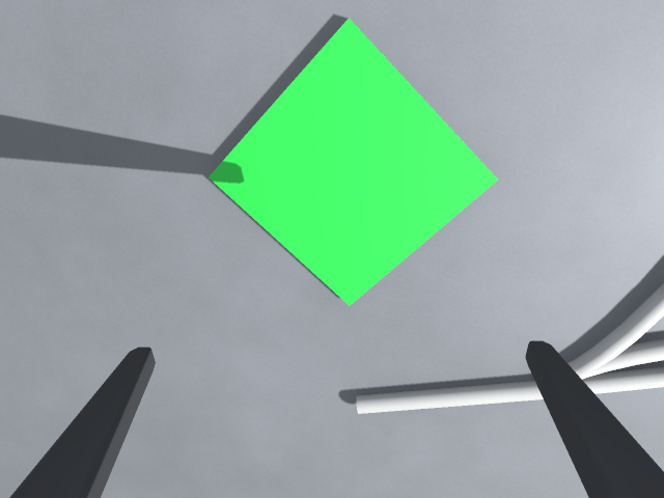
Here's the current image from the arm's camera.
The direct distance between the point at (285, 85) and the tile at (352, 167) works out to 32 millimeters.
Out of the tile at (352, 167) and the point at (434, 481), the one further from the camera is the point at (434, 481).
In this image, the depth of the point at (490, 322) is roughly 170 millimeters.
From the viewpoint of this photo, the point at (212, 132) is 153 millimeters away.
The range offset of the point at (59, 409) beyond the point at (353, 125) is 61 millimeters.
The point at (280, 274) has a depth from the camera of 171 millimeters.
